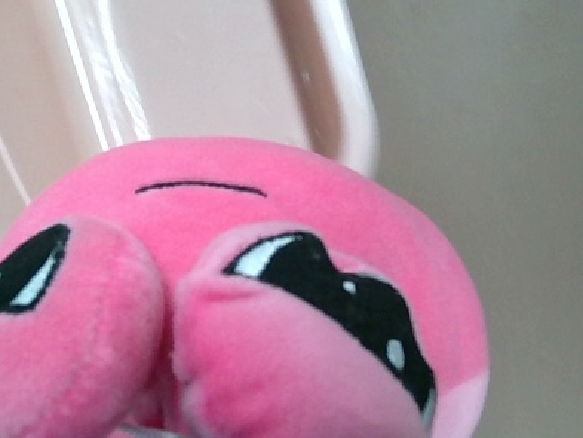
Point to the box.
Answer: (153, 21)
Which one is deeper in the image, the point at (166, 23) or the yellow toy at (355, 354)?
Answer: not visible
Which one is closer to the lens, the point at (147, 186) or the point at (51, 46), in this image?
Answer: the point at (147, 186)
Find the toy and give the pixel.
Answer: (212, 336)
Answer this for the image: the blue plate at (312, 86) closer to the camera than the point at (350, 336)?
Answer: no blue plate in this image
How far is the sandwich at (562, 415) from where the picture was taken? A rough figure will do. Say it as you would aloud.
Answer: can't see any sandwich
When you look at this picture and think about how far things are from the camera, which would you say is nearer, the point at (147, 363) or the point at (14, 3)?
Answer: the point at (147, 363)
